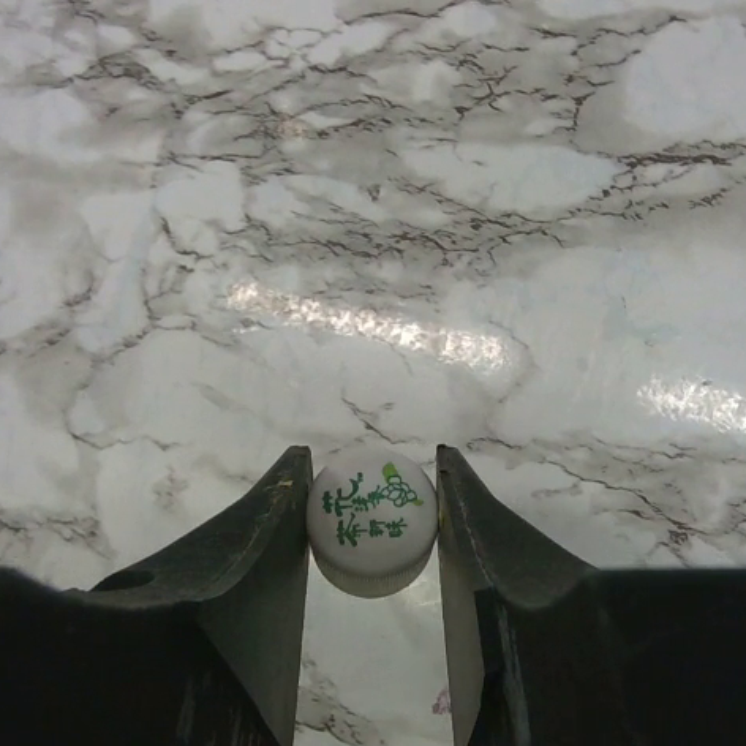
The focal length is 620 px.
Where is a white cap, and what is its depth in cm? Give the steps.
Location: (373, 509)
Opposite edges: (372, 449), (372, 596)
Size in pixels = 596 - 449 = 147 px
True size ≈ 3.2 cm
Depth = focal length × true size / size in pixels = 620 × 3.2 / 147 = 13.5 cm
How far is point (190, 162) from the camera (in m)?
0.257
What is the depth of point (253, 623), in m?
0.086
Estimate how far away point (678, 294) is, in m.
0.199
